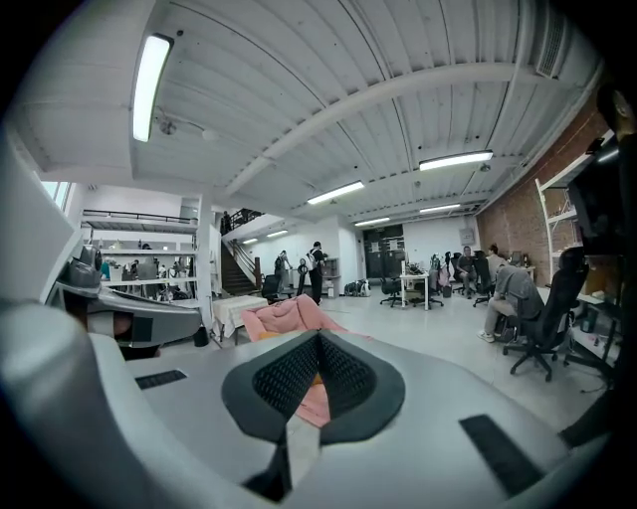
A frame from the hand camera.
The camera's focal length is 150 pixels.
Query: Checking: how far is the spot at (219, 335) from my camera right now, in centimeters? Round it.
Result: 189
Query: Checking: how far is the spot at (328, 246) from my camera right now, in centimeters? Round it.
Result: 494
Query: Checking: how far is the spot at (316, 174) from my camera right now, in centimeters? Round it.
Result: 273
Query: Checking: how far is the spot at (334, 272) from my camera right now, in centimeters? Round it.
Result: 474
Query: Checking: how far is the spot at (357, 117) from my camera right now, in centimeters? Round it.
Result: 144
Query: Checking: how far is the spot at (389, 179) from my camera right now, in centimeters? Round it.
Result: 281
